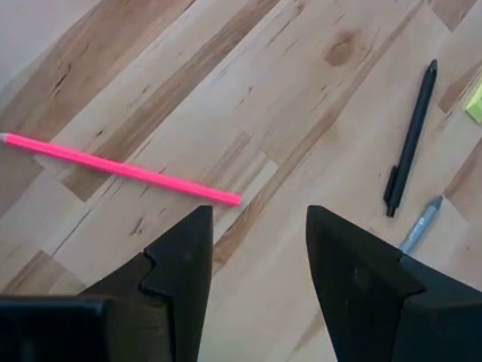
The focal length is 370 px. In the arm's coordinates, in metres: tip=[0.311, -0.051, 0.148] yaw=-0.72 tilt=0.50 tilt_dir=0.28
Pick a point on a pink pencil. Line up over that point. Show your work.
Pink pencil: pixel (111, 165)
Going straight down, the gripper lands at: (183, 201)
Error right in the picture ≈ -0.050 m
Error up in the picture ≈ 0.025 m
Picture right, in the arm's axes = (cos(yaw), sin(yaw)) = (cos(-0.72), sin(-0.72)) = (0.752, -0.659)
Picture up, in the arm's axes = (-sin(yaw), cos(yaw)) = (0.659, 0.752)
Move = error right × picture right + error up × picture up = -0.050 × (0.752, -0.659) + 0.025 × (0.659, 0.752) = (-0.021, 0.052) m
New position = tip + move = (0.311, -0.051) + (-0.021, 0.052) = (0.290, 0.001) m
Length of the move = √((-0.021)² + 0.052²) = 0.056 m
Already lined up (within 0.02 m)? 0.056 ≥ 0.02, so no
